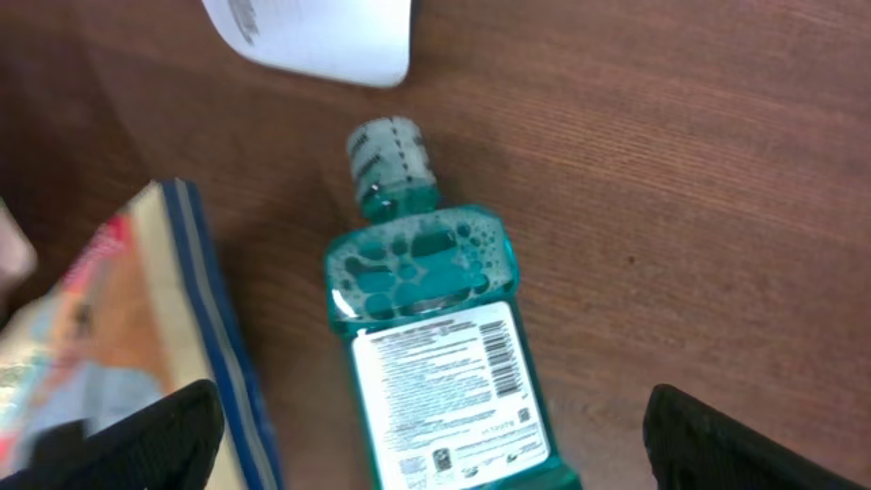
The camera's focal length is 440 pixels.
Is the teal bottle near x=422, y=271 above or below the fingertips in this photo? above
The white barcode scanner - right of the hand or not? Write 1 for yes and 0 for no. 0
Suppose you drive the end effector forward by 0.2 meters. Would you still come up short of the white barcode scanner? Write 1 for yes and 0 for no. 0
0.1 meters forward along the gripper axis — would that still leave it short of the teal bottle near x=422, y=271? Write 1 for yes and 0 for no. 0
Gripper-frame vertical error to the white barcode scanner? 0.072 meters up
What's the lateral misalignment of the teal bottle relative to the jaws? 0.004 meters left
